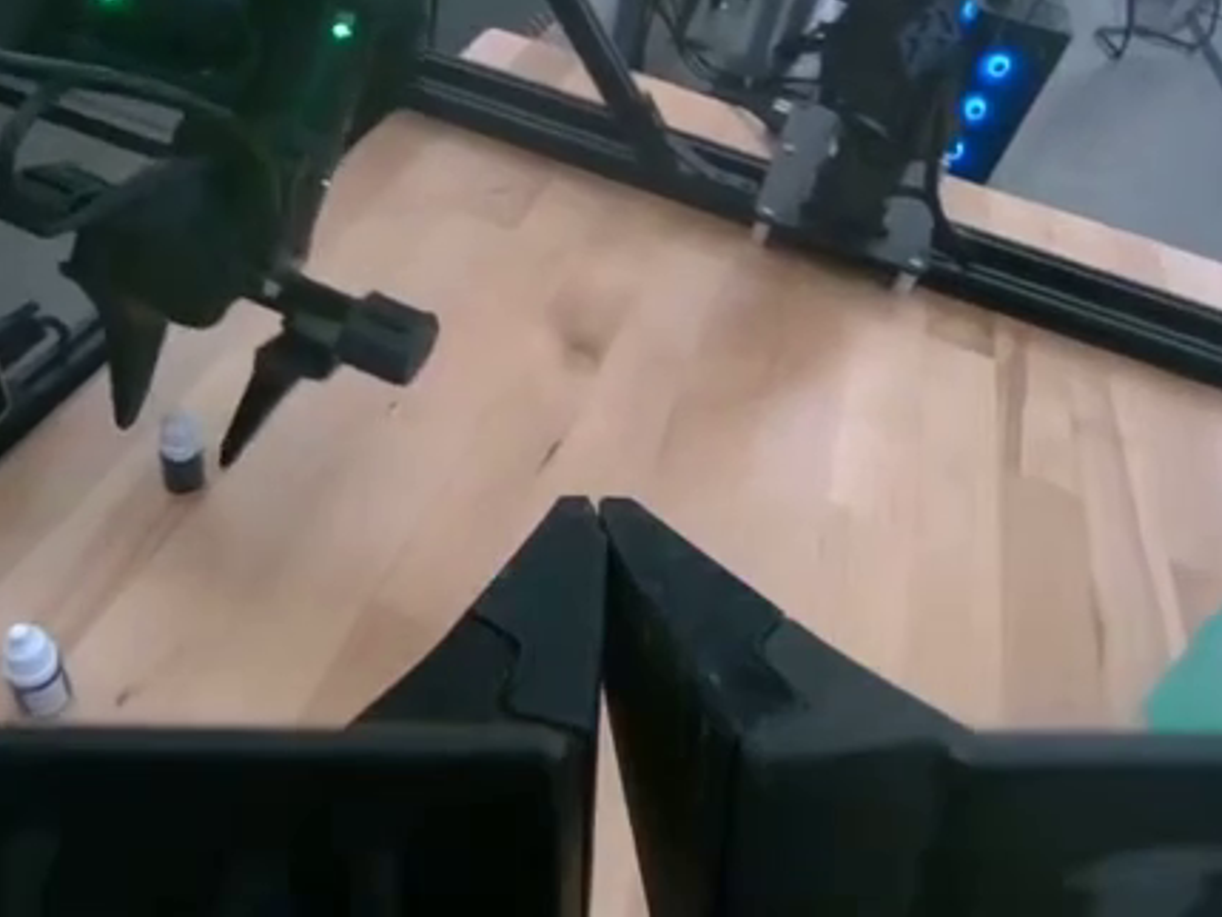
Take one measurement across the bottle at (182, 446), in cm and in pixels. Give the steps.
True size ≈ 3.8 cm
Edges: (182, 414), (182, 494)
Size in pixels = 494 - 414 = 80 px
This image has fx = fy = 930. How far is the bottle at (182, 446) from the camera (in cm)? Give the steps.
Distance = focal length × true size / size in pixels = 930 × 3.8 / 80 = 44.2 cm
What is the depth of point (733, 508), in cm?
48.1
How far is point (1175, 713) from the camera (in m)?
0.406
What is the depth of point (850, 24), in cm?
56.5
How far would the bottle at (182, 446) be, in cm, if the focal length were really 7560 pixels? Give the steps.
Distance = focal length × true size / size in pixels = 7560 × 3.8 / 80 = 359.1 cm
